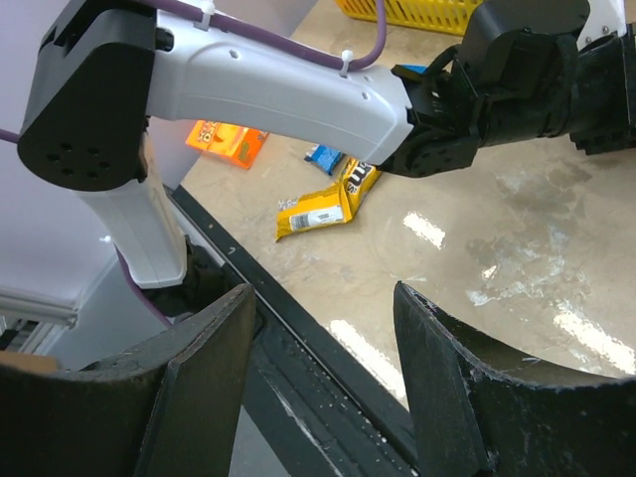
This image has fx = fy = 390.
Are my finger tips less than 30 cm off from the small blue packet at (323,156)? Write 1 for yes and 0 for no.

0

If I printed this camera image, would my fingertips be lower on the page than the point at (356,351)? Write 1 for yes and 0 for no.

0

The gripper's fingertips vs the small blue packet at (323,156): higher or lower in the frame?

lower

